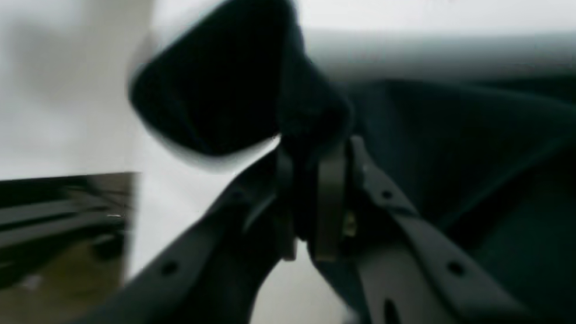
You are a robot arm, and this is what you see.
The spot at pixel 160,266 and the spot at pixel 50,43 differ in depth, and the closer of them is the spot at pixel 160,266.
Of the pair the spot at pixel 448,59 and the spot at pixel 411,285, the one farther out is the spot at pixel 448,59.
The spot at pixel 94,256 sits one hundred thirty-one centimetres from the camera.
From where the picture was taken, the spot at pixel 464,72 is about twenty centimetres away.
